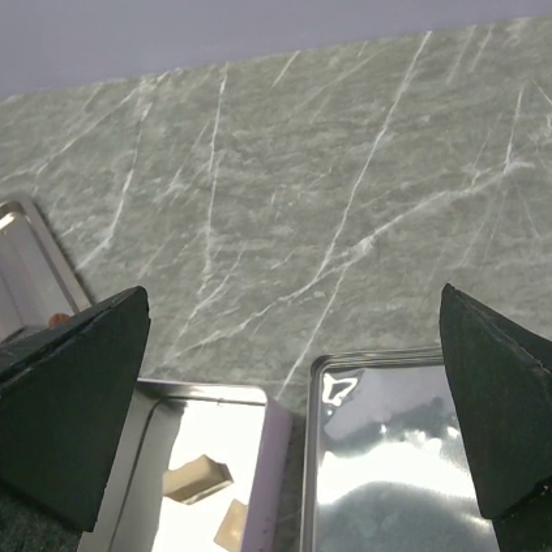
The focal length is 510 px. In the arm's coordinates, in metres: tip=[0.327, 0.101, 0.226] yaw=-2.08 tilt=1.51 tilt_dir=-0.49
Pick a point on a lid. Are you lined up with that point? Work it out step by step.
Lid: pixel (403, 475)
Spot straight below the gripper: (411, 465)
Offset right in the image ≈ -0.006 m
Offset up in the image ≈ -0.007 m
Image right, in the arm's axes = (cos(yaw), sin(yaw)) = (cos(-2.08), sin(-2.08)) = (-0.487, -0.873)
Image up, in the arm's axes = (-sin(yaw), cos(yaw)) = (0.873, -0.487)
Move = offset right * image right + offset up * image up = -0.006 * (-0.487, -0.873) + (-0.007) * (0.873, -0.487) = (-0.003, 0.009) m
New position = tip + move = (0.327, 0.101) + (-0.003, 0.009) = (0.324, 0.110) m
Length of the move = sqrt((-0.003)^2 + 0.009^2) = 0.009 m
Lined up (within 0.02 m)? 0.009 < 0.02, so yes
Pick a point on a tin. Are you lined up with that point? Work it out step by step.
Tin: pixel (273, 449)
Spot straight below the gripper: (411, 465)
Offset right in the image ≈ -0.081 m
Offset up in the image ≈ 0.008 m
Image right, in the arm's axes = (cos(yaw), sin(yaw)) = (cos(-2.08), sin(-2.08)) = (-0.487, -0.873)
Image up, in the arm's axes = (-sin(yaw), cos(yaw)) = (0.873, -0.487)
Move = offset right * image right + offset up * image up = -0.081 * (-0.487, -0.873) + 0.008 * (0.873, -0.487) = (0.046, 0.067) m
New position = tip + move = (0.327, 0.101) + (0.046, 0.067) = (0.373, 0.168) m
Length of the move = sqrt(0.046^2 + 0.067^2) = 0.081 m
Lined up (within 0.02 m)? 0.081 >= 0.02, so no
